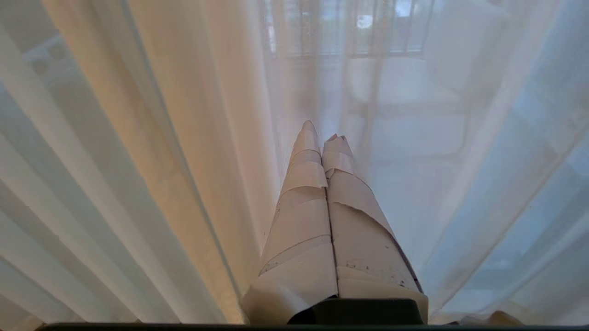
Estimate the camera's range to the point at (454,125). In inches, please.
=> 23.7 in from the camera.
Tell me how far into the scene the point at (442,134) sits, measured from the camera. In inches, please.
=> Roughly 24.4 in from the viewpoint.
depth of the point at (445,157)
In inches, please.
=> 25.7 in.
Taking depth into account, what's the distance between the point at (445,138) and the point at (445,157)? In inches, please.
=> approx 2.0 in
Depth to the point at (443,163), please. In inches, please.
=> Maybe 26.1 in.
